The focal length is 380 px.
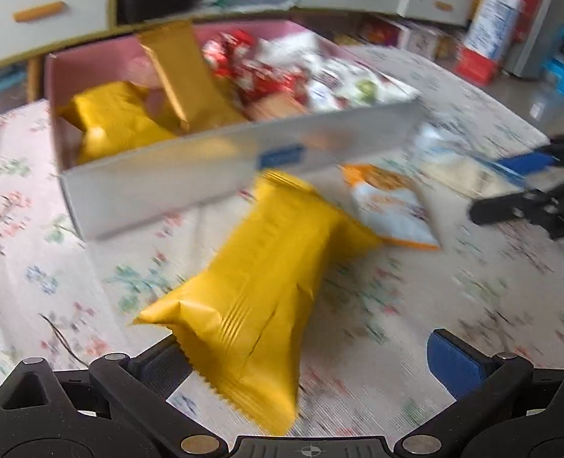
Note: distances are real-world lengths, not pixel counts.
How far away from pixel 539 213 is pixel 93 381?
23.3 centimetres

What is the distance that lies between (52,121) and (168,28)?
107 mm

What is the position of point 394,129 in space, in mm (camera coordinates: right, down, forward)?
(83, -75, 268)

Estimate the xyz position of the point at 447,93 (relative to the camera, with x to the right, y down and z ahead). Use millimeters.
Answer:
(199, -168, 410)

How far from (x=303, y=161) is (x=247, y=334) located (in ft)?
0.465

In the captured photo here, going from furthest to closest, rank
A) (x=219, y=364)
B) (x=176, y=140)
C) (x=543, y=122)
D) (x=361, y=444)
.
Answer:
(x=543, y=122)
(x=176, y=140)
(x=219, y=364)
(x=361, y=444)

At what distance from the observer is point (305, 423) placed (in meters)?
0.139

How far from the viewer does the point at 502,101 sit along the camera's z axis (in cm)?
138.5

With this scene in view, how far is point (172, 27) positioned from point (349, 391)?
0.255 meters

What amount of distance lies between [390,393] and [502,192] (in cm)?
19.1

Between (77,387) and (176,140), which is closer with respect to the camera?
(77,387)

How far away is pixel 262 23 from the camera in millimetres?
351

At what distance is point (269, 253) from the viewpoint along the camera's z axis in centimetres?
14.3

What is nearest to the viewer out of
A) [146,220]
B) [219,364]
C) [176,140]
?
[219,364]

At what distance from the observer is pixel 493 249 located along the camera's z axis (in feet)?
0.725

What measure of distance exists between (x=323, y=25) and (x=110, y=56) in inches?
47.90

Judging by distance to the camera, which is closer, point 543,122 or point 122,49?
point 122,49

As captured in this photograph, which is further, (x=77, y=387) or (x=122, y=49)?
(x=122, y=49)

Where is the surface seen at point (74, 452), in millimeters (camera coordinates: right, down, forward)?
(-38, 39, 51)

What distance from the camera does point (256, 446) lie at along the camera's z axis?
0.193ft

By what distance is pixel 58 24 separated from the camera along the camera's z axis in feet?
2.270

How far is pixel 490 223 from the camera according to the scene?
0.224 meters

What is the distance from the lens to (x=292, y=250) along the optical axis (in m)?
0.144
